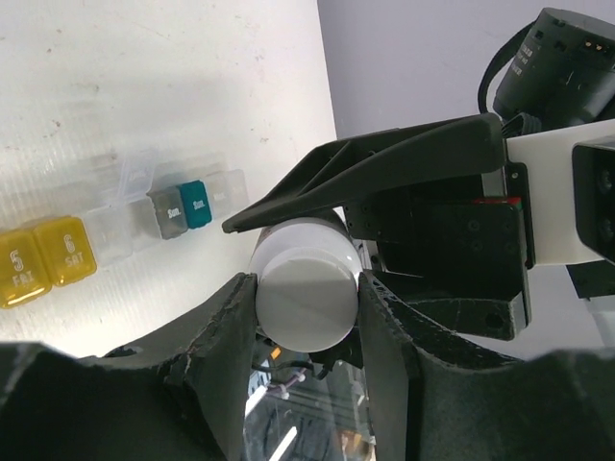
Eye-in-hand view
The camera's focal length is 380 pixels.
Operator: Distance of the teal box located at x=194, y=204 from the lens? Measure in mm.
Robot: 326 millimetres
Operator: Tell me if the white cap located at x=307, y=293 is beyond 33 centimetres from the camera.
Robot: nope
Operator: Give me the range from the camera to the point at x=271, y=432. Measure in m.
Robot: 0.474 metres
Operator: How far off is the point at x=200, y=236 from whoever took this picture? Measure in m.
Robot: 0.365 metres
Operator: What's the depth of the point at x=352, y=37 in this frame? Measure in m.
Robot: 0.591 metres
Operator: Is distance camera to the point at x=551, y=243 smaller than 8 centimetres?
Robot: nope
